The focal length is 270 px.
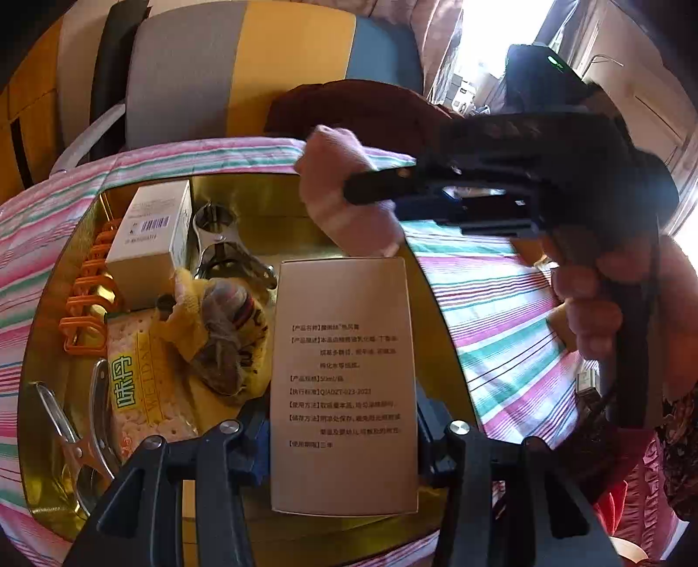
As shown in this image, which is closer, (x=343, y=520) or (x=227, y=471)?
(x=227, y=471)

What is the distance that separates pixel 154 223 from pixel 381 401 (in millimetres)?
178

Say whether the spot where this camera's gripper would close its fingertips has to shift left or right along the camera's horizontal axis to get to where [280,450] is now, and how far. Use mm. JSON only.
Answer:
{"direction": "left", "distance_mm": 21}

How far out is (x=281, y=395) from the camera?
89 millimetres

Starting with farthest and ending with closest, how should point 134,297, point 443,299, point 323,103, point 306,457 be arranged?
1. point 323,103
2. point 443,299
3. point 134,297
4. point 306,457

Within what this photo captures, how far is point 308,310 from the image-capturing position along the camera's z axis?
0.099 metres

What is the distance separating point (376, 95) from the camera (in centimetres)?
56.8

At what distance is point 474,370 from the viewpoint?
0.695ft

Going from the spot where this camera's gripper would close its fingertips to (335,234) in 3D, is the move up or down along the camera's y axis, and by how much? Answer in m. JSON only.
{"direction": "up", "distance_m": 0.075}

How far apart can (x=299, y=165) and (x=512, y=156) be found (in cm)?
11.6

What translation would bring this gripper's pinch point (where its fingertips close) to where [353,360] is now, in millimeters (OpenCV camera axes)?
(4, -15, -39)

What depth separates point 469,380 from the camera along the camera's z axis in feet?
0.665

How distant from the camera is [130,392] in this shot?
108 millimetres

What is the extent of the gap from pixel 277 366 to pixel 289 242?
0.171 m

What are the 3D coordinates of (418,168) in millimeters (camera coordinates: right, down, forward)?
(35, -64, 111)

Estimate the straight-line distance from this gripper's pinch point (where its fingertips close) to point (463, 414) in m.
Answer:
0.081

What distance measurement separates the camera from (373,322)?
9.6cm

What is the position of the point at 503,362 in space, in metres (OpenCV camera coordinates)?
(0.160, 0.058, 0.229)

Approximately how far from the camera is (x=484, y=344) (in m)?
0.235

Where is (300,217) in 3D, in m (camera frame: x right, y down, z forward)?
(-0.044, -0.089, 0.263)

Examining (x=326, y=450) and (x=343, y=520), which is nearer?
(x=326, y=450)

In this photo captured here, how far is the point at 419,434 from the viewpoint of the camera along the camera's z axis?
0.082 metres

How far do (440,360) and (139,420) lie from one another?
0.186 metres

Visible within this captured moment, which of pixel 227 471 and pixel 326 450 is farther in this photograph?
pixel 326 450

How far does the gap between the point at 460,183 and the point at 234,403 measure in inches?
6.79

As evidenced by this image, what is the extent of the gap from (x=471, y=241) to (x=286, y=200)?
264 mm

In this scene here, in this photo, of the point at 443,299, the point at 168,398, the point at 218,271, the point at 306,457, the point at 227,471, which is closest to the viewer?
the point at 227,471
